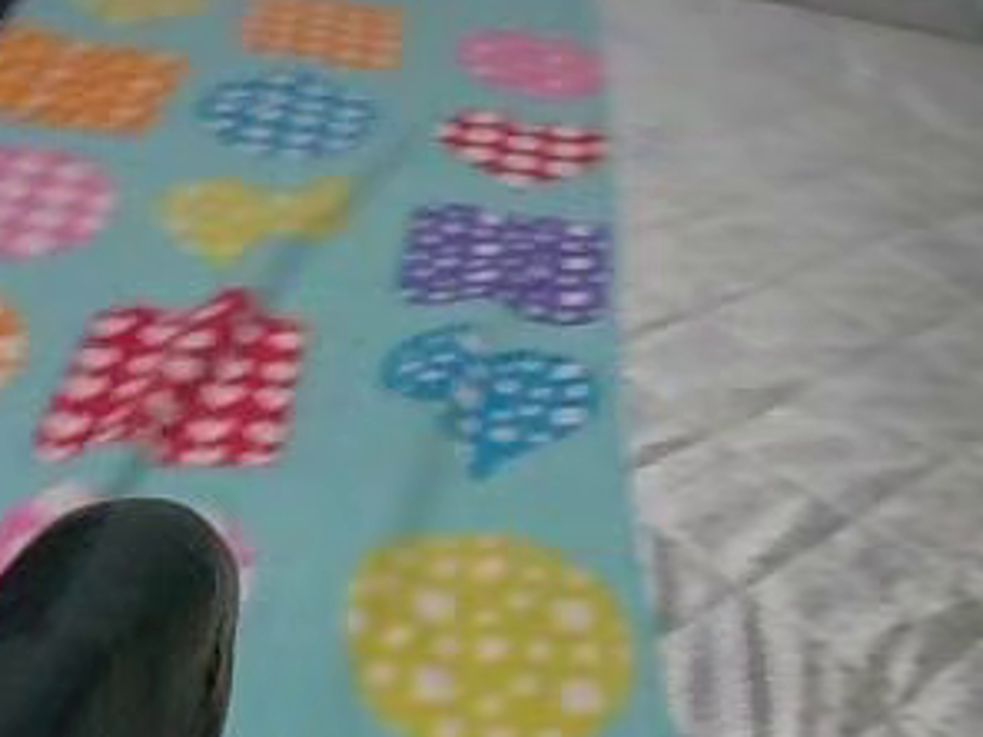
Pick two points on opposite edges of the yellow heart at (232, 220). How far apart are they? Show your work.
Real size ≈ 10.9 cm
Edges: (164, 220), (343, 220)
Size in the image = 343 - 164 = 179 px
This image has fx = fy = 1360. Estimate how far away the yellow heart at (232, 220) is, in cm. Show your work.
Depth = focal length * real size / size in the image = 1360 * 10.9 / 179 = 82.8 cm
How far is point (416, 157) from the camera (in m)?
0.950
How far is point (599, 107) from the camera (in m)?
1.078
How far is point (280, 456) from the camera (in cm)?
66.6
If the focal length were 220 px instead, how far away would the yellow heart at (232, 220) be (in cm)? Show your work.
Depth = focal length * real size / size in the image = 220 * 10.9 / 179 = 13.4 cm
